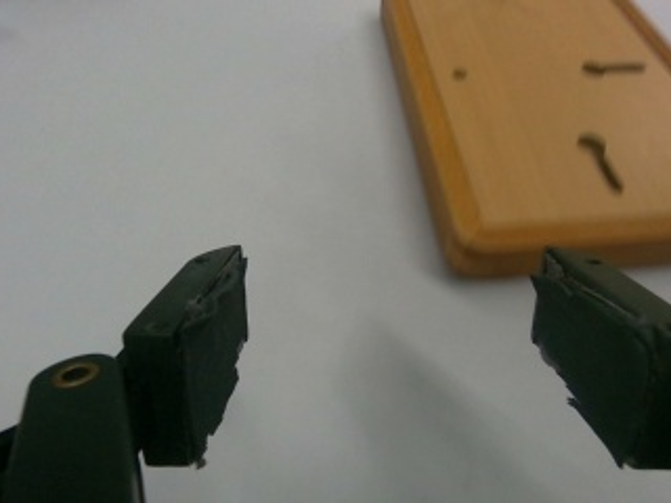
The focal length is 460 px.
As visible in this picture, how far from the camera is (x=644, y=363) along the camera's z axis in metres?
0.067

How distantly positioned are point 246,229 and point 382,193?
0.055 metres

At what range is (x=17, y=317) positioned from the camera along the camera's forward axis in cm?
15.3

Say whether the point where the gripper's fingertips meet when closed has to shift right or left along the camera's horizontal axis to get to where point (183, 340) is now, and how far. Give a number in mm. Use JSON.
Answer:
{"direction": "left", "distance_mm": 35}

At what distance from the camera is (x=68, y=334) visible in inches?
5.91

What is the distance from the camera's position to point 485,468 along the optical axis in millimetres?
129

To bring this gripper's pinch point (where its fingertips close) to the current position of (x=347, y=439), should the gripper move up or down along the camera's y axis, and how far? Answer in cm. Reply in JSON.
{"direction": "down", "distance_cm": 4.7}

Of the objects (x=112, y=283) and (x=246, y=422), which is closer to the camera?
(x=246, y=422)

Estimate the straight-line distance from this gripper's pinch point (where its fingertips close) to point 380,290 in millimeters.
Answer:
48

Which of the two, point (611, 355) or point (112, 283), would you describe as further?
point (112, 283)

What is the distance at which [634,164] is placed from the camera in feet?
0.530

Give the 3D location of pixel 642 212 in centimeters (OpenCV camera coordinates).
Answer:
(10.5, -1.3, 15.1)

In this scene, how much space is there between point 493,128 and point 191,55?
0.504 ft

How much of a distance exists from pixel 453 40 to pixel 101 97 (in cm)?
16.2

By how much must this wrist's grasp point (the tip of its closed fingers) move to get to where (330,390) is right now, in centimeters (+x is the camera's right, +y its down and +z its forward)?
(-1.4, 3.5, 2.9)

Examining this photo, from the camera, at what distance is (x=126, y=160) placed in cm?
19.2

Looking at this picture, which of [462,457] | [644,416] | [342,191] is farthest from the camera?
[342,191]

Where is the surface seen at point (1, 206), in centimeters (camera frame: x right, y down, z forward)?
(-12.8, -1.7, 17.7)

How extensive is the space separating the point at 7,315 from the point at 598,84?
0.238 meters

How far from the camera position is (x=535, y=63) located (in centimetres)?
19.1

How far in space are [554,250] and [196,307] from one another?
7.2cm

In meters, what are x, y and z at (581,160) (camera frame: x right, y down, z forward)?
(0.090, -0.033, 0.163)

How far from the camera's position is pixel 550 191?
0.509 feet

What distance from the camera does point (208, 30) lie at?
0.793 feet

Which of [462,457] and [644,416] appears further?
[462,457]

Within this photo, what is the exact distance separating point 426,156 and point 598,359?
0.113m

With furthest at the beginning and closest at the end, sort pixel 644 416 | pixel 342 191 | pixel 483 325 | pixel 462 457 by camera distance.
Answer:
1. pixel 342 191
2. pixel 483 325
3. pixel 462 457
4. pixel 644 416
